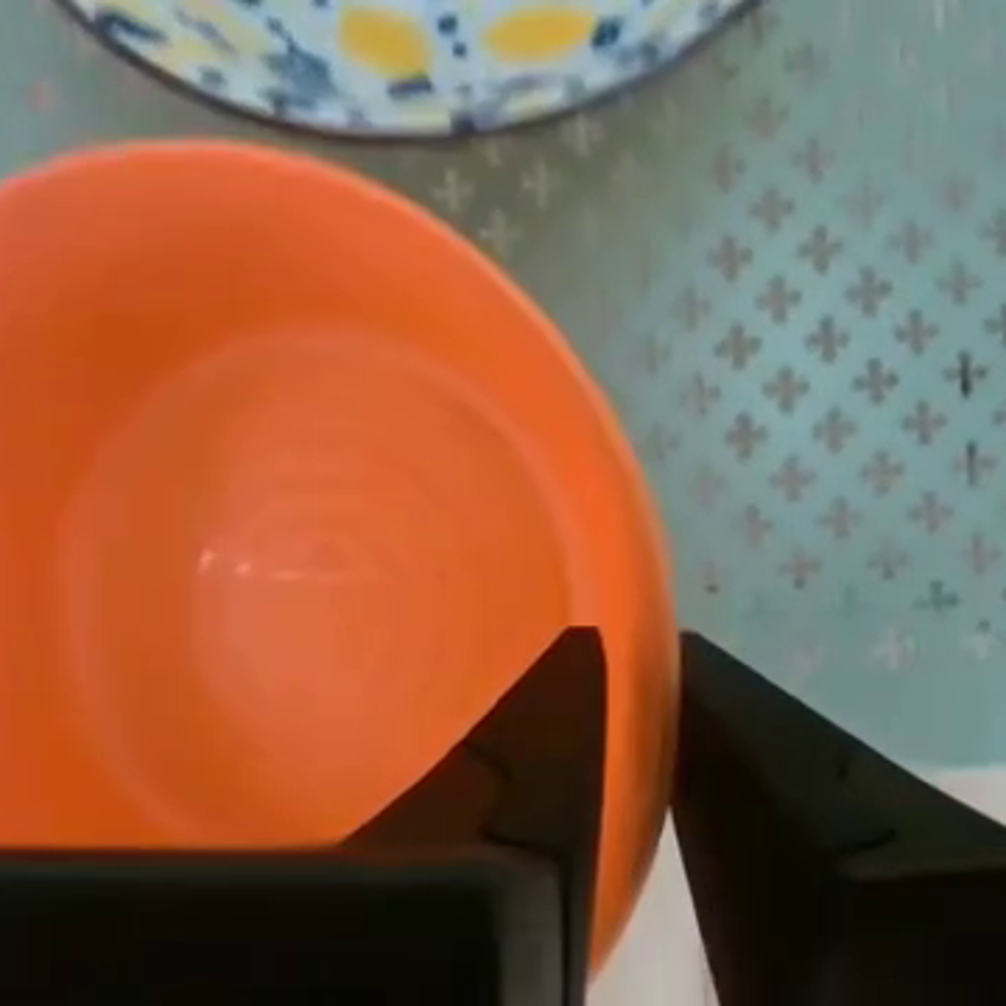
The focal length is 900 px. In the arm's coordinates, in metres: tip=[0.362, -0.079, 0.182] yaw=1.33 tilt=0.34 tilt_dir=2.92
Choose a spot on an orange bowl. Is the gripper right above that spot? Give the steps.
Orange bowl: at (202, 504)
Spot straight below the gripper: (605, 606)
Offset right in the picture ≈ -0.066 m
Offset up in the picture ≈ 0.018 m
Picture right, in the arm's axes = (cos(yaw), sin(yaw)) = (cos(1.33), sin(1.33)) = (0.238, 0.971)
Picture up, in the arm's axes = (-sin(yaw), cos(yaw)) = (-0.971, 0.238)
Move = offset right · picture right + offset up · picture up = -0.066 · (0.238, 0.971) + 0.018 · (-0.971, 0.238) = (-0.033, -0.060) m
Goal = tip + move = (0.362, -0.079) + (-0.033, -0.060) = (0.329, -0.139) m
Length of the move = √((-0.033)² + (-0.060)²) = 0.068 m
Lined up (within 0.02 m)? 0.068 ≥ 0.02, so no
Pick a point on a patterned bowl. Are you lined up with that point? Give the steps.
Patterned bowl: at (359, 68)
Spot straight below the gripper: (605, 606)
Offset right in the picture ≈ -0.040 m
Offset up in the picture ≈ 0.085 m
Picture right, in the arm's axes = (cos(yaw), sin(yaw)) = (cos(1.33), sin(1.33)) = (0.238, 0.971)
Picture up, in the arm's axes = (-sin(yaw), cos(yaw)) = (-0.971, 0.238)
Move = offset right · picture right + offset up · picture up = -0.040 · (0.238, 0.971) + 0.085 · (-0.971, 0.238) = (-0.092, -0.019) m
Goal = tip + move = (0.362, -0.079) + (-0.092, -0.019) = (0.270, -0.098) m
Length of the move = √((-0.092)² + (-0.019)²) = 0.094 m
Lined up (within 0.02 m)? 0.094 ≥ 0.02, so no
